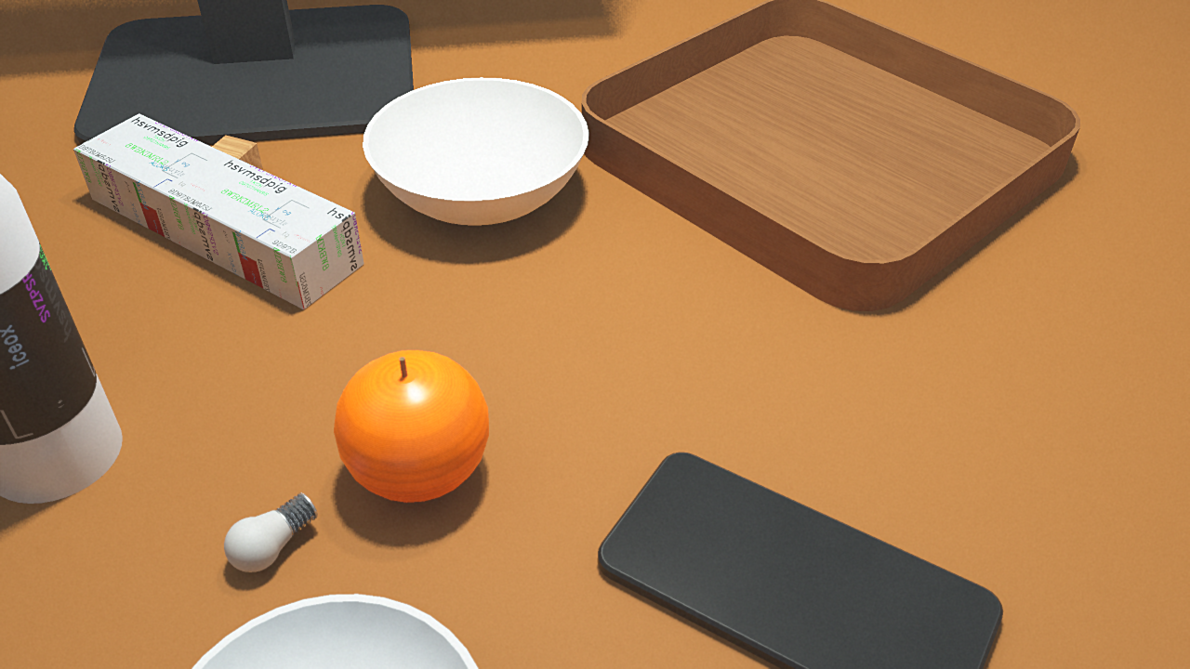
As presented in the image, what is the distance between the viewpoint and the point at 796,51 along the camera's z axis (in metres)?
0.790

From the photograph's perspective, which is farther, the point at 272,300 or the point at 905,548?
the point at 272,300

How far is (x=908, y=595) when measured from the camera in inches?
17.44

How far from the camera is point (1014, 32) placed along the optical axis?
0.821 meters

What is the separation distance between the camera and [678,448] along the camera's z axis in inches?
20.13

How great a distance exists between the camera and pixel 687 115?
724mm

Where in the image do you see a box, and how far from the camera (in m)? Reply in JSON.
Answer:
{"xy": [222, 209], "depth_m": 0.584}

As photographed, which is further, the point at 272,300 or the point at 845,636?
the point at 272,300

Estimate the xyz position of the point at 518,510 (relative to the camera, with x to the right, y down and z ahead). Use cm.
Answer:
(-3.5, 7.9, 48.3)

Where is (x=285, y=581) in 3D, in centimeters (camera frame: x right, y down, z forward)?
(-13.1, 10.5, 45.5)

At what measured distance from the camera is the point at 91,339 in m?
0.562

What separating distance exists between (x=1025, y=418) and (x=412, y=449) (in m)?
0.300

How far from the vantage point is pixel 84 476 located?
0.486m

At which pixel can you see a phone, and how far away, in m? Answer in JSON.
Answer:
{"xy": [791, 577], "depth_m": 0.449}

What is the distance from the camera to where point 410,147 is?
0.666 metres

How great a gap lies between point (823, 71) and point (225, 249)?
43.3 cm

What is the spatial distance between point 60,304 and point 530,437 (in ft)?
0.700

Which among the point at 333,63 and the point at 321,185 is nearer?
the point at 321,185

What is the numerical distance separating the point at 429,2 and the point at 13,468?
0.515 m
